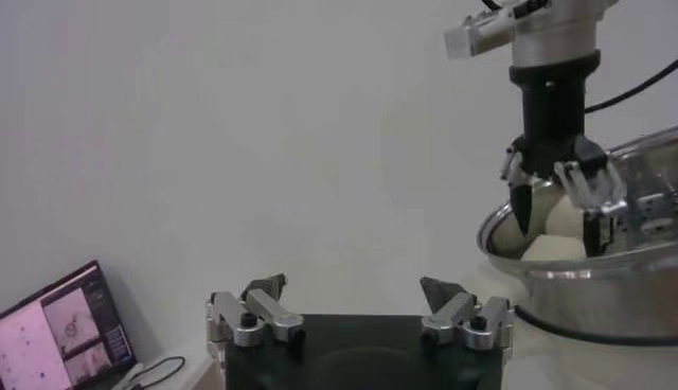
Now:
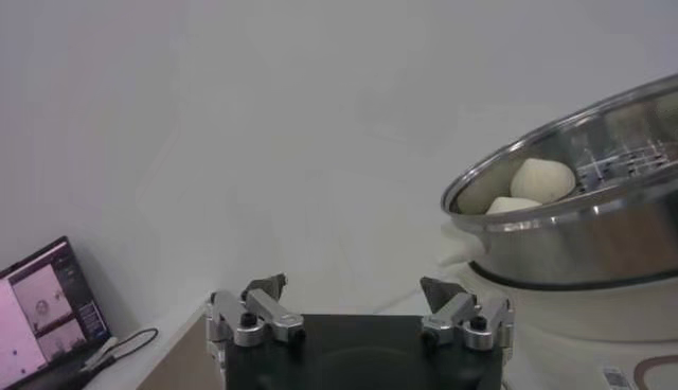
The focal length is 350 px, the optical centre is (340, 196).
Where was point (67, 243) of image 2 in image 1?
[97, 267]
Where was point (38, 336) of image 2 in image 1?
[65, 359]
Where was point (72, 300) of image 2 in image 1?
[100, 324]
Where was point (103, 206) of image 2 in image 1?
[133, 231]
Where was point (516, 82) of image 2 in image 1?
hidden
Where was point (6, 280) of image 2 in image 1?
[38, 301]
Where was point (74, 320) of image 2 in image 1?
[101, 344]
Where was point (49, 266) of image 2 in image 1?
[79, 289]
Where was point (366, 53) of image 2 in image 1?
[393, 85]
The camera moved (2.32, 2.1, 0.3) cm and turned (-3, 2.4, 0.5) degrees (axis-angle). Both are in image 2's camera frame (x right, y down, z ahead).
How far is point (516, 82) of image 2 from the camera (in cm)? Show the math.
Same point in image 1: hidden, so can't triangulate
Depth by eye ≈ 61.9 cm
